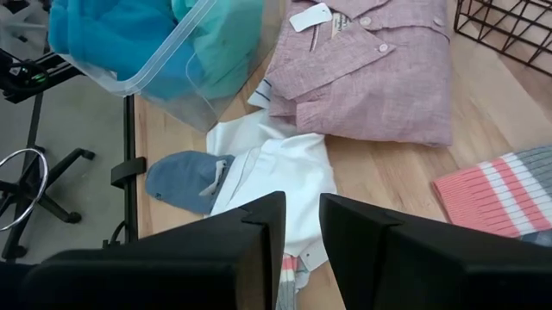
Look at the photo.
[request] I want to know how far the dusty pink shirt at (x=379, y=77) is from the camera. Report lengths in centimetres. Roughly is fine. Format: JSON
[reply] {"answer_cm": 29}
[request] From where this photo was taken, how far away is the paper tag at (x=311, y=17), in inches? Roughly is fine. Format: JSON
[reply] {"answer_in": 14}
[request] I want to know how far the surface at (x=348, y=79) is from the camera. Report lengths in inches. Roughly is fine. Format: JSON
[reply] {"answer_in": 12}
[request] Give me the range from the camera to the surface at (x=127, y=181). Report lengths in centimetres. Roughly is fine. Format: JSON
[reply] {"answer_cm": 42}
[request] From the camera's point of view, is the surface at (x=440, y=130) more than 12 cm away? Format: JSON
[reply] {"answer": true}
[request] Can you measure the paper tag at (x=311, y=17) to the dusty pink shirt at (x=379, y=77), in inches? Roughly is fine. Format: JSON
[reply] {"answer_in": 5}
